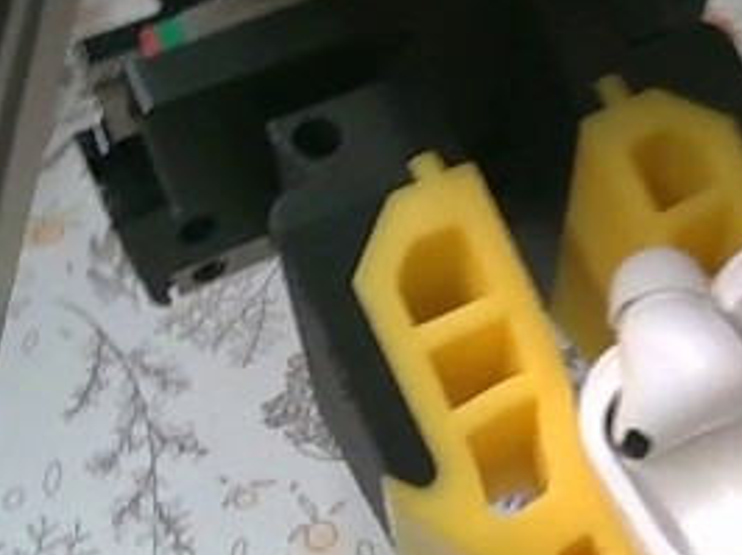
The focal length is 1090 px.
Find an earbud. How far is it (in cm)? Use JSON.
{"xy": [687, 358], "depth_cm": 11.7}
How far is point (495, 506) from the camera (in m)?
0.13
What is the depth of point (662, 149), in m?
0.14
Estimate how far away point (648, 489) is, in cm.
12.5
